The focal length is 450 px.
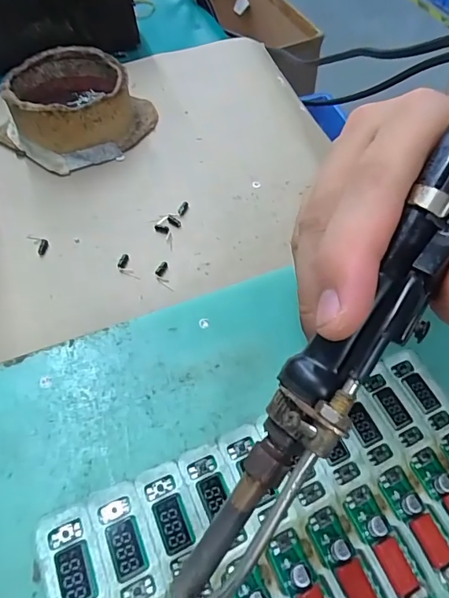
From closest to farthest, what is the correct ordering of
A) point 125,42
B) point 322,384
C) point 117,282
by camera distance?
point 322,384 < point 117,282 < point 125,42

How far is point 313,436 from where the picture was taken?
0.124 m

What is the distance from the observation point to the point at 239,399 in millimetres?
194

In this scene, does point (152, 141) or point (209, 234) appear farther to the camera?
point (152, 141)

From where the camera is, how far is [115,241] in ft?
0.931

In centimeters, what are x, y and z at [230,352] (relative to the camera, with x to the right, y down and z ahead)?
(0.3, 2.3, 20.5)

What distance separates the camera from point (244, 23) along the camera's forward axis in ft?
4.491

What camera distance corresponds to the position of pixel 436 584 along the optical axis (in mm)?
165

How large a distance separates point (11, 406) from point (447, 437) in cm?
17.9

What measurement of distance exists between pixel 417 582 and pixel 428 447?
0.049 m

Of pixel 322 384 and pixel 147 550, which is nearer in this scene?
pixel 322 384

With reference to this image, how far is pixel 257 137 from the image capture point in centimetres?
33.4

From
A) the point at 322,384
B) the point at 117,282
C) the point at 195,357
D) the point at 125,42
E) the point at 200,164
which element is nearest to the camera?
the point at 322,384

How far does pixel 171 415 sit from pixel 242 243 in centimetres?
12.8

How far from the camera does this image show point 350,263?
0.414 feet

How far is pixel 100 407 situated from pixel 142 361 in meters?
0.025

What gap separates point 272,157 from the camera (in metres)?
0.324

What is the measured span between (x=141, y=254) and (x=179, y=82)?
0.593ft

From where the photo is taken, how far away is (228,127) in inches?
13.33

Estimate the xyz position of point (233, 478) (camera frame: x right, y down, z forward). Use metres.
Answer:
(0.004, 0.067, 0.178)

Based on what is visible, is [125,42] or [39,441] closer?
[39,441]

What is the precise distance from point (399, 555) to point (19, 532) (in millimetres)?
131

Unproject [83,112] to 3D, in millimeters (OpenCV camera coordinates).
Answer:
(-93, -123, 294)
